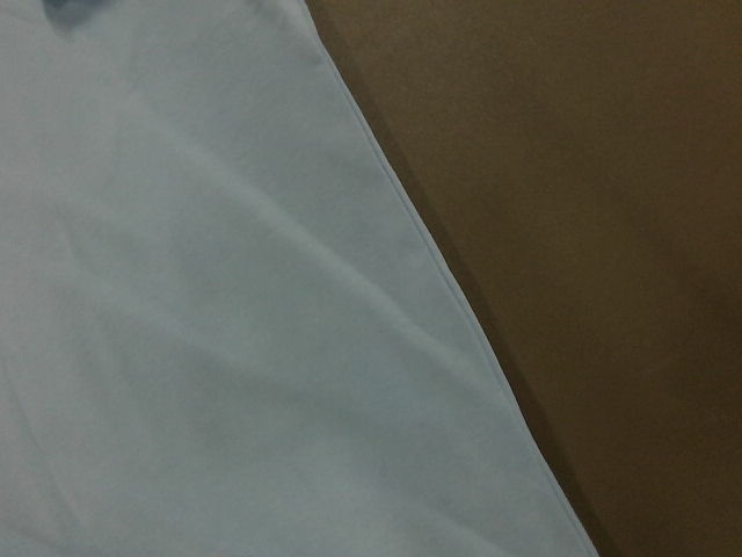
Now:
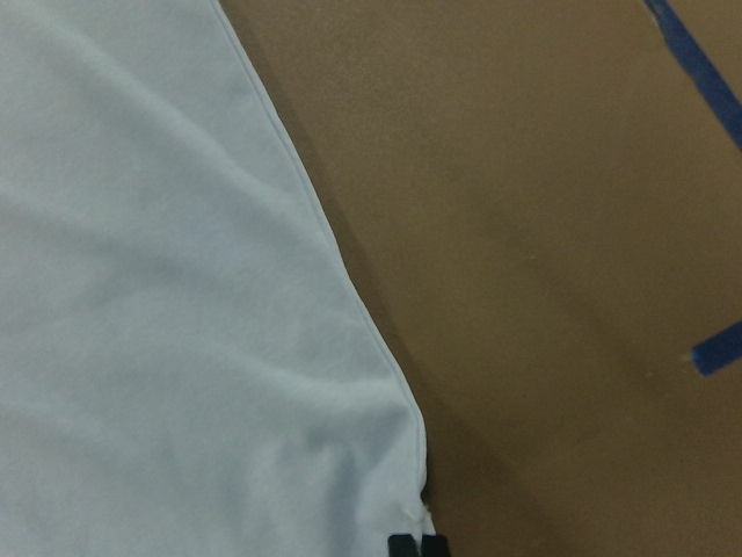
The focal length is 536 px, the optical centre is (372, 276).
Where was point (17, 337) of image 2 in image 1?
[221, 480]
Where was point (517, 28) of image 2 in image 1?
[700, 168]
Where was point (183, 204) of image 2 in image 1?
[363, 359]
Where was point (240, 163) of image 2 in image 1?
[415, 318]
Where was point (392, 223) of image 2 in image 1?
[571, 381]
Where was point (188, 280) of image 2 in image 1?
[372, 433]
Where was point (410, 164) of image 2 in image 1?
[588, 319]
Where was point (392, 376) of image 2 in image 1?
[580, 542]
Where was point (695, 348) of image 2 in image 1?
out of view
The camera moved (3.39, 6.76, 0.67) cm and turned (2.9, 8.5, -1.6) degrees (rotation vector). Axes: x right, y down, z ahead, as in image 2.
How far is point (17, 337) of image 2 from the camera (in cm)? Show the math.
Same point in image 1: (221, 480)
Lens distortion: small
Corrected for the turn = (221, 480) rotated by (-2.9, -8.5, 1.6) degrees = (120, 519)
Parallax in y = 519 − 337 = 182 px
Pixels from centre = 519 − 276 = 243 px
Depth = (focal length × move down − pixels from centre × move ahead) ÷ parallax = (536 × 6.76 − 243 × 0.67) ÷ 182 = (3623.36 − 162.81) ÷ 182 = 3460.55 ÷ 182 = 19.0 cm
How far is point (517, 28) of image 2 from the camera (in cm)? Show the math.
Same point in image 1: (700, 168)
Lens distortion: small
Corrected for the turn = (700, 168) rotated by (-2.9, -8.5, 1.6) degrees = (599, 210)
Parallax in y = 210 − 28 = 182 px
Pixels from centre = 210 − 276 = -66 px
Depth = (focal length × move down − pixels from centre × move ahead) ÷ parallax = (536 × 6.76 − (-66) × 0.67) ÷ 182 = (3623.36 − (-44.22)) ÷ 182 = 3667.58 ÷ 182 = 20.2 cm
